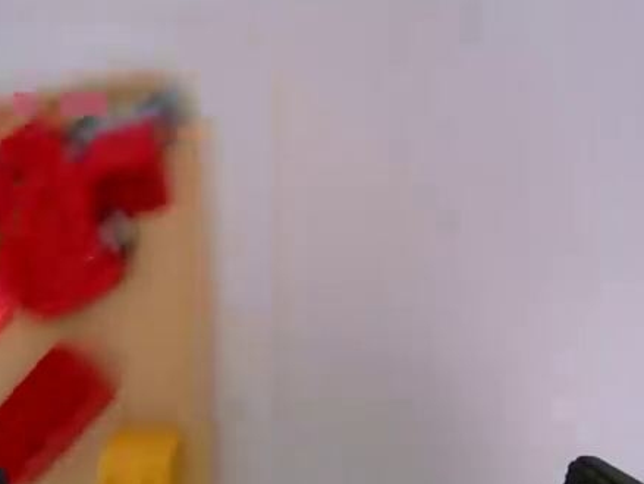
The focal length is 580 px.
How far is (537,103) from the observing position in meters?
0.26

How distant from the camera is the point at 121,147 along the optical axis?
256mm

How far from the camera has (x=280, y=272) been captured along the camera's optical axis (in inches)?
10.27

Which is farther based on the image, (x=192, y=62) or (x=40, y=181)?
(x=192, y=62)

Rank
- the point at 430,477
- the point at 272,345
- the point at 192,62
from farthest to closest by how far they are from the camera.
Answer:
the point at 192,62 > the point at 272,345 > the point at 430,477

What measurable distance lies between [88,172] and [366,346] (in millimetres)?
145

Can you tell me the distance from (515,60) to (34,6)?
0.25 meters

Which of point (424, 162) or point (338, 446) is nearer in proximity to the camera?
point (338, 446)

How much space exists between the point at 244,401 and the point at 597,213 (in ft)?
0.56

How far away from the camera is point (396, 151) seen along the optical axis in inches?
10.40

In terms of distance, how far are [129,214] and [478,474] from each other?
195 mm

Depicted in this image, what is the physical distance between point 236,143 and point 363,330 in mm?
108

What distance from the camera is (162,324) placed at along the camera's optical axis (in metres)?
0.26

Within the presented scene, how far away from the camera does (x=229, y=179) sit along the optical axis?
27.4 centimetres

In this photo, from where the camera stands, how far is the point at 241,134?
278mm

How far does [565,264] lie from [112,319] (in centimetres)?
20.4

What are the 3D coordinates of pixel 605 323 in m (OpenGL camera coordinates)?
(0.114, -0.033, -0.235)

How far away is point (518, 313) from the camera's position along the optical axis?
0.791 feet

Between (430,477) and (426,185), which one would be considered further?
(426,185)

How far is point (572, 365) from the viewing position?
0.23m

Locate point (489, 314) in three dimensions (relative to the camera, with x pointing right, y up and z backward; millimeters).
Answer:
(70, -31, -243)

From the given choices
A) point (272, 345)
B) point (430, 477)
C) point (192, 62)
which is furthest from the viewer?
point (192, 62)

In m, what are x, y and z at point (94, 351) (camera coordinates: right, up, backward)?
(-0.109, -0.052, -0.265)
